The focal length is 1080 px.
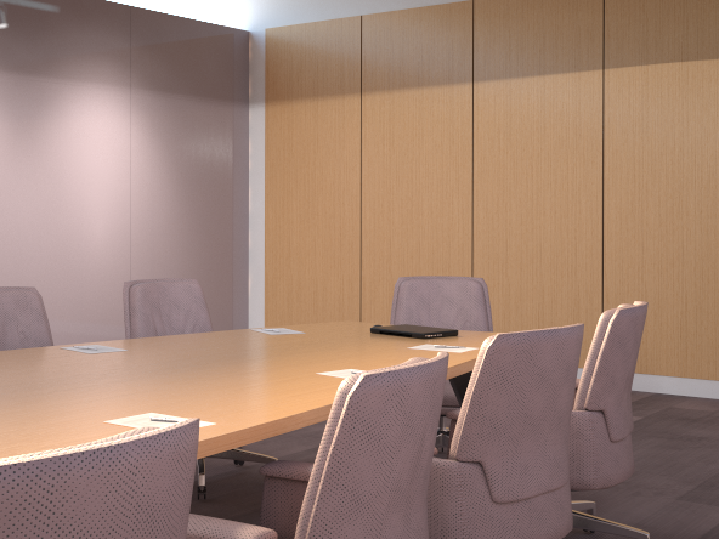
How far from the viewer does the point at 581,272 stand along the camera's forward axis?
329 inches

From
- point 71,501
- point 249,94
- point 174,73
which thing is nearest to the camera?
point 71,501

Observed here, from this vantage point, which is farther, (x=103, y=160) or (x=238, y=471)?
(x=103, y=160)

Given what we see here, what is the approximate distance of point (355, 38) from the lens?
9408mm

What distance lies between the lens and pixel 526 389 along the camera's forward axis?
302 cm

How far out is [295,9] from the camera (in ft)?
32.0

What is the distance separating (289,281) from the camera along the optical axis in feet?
32.5

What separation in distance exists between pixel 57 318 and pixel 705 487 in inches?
197

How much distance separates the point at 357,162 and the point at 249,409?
673 centimetres

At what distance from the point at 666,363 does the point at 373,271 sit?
2.58 m

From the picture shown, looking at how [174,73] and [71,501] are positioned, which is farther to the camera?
[174,73]

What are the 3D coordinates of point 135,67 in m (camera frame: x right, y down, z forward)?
(-1.88, -1.70, 8.86)

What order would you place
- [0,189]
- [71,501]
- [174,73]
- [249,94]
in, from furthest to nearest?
1. [249,94]
2. [174,73]
3. [0,189]
4. [71,501]

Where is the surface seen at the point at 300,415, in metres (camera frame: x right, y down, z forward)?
(-0.15, 0.38, 2.82)

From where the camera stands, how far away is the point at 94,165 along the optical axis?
8.52m

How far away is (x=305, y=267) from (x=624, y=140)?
3.11 meters

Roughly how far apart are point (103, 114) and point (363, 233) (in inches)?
97.0

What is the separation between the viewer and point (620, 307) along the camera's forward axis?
3.94 m

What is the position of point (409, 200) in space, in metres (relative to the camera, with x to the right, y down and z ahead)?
(0.42, -0.58, 9.17)

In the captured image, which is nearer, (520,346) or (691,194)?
(520,346)

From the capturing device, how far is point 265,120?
1000cm

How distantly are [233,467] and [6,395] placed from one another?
2.53 meters

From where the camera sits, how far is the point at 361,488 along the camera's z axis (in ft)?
7.19
